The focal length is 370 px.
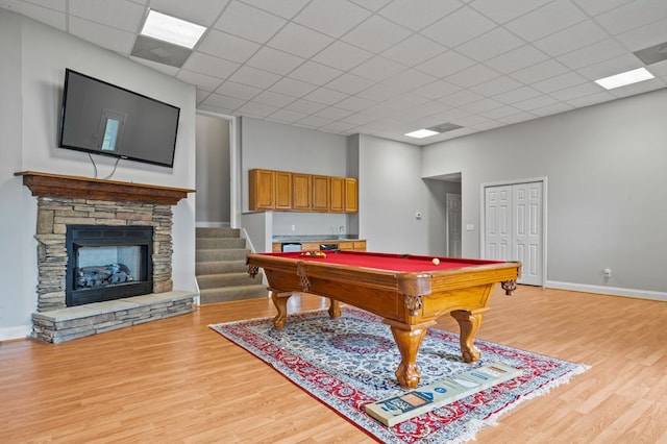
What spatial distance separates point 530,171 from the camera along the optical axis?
22.9 ft

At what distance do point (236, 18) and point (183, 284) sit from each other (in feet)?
11.3

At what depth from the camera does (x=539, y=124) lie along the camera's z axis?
6844 millimetres

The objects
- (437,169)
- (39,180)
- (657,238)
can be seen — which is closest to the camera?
(39,180)

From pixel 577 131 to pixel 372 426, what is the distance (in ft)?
21.3

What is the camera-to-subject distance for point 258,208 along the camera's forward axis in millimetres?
6695

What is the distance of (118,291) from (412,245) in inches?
250

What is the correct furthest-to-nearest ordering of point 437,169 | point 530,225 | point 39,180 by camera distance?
point 437,169, point 530,225, point 39,180

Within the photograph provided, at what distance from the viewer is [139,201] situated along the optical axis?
453 cm

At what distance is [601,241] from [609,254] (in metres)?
0.24

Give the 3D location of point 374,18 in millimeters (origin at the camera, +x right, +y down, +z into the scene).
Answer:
(403, -1997, 3631)

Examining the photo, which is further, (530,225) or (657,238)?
(530,225)

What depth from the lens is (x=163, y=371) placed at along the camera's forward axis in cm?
274

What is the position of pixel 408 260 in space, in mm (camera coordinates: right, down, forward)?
(699, 357, 3477)

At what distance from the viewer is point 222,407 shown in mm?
2186

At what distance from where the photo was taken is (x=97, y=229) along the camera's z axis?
4152 millimetres

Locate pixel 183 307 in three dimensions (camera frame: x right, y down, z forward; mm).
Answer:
(-1862, 1071, 4613)

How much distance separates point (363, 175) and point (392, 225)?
140cm

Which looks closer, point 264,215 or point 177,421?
point 177,421

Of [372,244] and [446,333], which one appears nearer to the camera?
[446,333]

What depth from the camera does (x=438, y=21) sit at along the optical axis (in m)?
3.67

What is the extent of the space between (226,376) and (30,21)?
393 centimetres

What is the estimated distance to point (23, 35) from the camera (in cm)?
361
